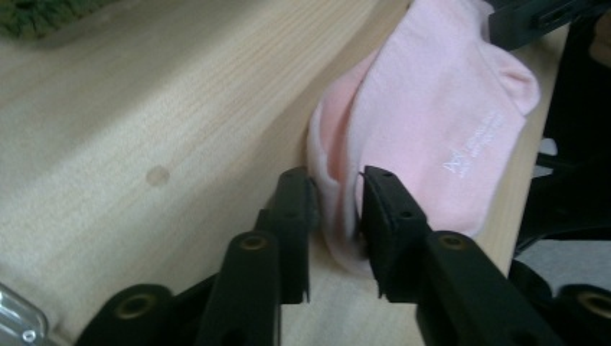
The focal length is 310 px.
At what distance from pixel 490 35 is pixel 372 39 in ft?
0.25

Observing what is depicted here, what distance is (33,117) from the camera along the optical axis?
8.2cm

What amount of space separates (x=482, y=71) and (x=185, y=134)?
15.9 cm

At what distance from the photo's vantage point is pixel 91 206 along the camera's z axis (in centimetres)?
8.3

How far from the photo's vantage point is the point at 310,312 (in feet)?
0.34

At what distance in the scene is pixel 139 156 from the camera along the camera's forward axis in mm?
91

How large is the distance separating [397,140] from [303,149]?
0.04 metres

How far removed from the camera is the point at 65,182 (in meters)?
0.08

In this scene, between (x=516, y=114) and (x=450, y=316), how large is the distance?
156 millimetres

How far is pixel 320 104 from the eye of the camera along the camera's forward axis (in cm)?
12.1

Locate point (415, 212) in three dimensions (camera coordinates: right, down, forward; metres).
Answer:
(0.026, 0.009, 0.073)

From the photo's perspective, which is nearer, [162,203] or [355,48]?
[162,203]

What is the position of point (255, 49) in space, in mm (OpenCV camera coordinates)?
(-19, -47, 119)

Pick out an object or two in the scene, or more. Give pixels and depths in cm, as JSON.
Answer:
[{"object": "sock", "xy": [446, 108], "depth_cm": 15.3}]

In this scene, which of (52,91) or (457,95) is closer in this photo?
(52,91)

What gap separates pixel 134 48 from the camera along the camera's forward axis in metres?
0.10

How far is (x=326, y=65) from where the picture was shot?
0.14 m

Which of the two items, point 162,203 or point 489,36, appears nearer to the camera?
point 162,203
